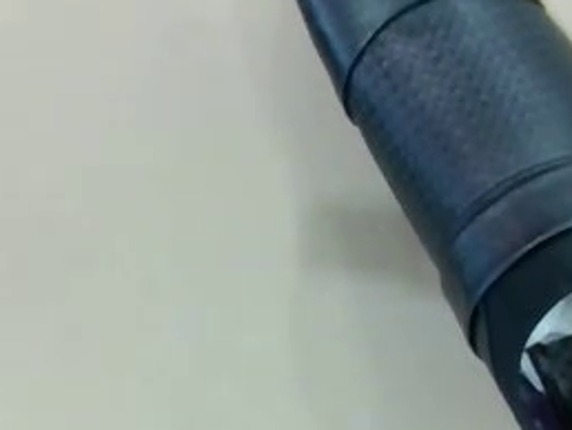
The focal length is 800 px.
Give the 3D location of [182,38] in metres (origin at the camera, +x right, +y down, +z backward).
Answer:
(-0.043, -0.076, -0.340)

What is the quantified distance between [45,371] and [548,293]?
25.3 centimetres

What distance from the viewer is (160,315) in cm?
35.8

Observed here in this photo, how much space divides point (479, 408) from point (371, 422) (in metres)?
0.048

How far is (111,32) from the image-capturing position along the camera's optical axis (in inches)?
13.68

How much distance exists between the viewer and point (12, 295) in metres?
0.377

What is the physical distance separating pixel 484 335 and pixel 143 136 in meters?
0.180

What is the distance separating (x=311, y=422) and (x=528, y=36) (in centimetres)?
18.7

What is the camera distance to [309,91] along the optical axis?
12.99 inches

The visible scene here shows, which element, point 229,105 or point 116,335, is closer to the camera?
point 229,105

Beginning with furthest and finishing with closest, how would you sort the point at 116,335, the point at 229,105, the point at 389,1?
the point at 116,335 > the point at 229,105 > the point at 389,1

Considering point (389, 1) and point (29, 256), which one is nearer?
point (389, 1)

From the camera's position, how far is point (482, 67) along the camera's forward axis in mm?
258

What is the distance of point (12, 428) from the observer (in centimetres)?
38.8

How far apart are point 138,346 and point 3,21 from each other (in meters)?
0.168

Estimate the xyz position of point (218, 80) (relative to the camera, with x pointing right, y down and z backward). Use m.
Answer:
(-0.028, -0.057, -0.339)

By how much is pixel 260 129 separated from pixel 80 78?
8.7cm

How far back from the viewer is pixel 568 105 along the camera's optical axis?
251 millimetres

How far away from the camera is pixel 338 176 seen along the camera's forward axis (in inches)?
13.04

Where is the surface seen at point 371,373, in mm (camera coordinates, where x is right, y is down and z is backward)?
(37, 66, -337)

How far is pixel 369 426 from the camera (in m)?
0.340

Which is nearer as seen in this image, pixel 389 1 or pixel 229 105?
pixel 389 1

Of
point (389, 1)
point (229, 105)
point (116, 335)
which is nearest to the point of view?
point (389, 1)
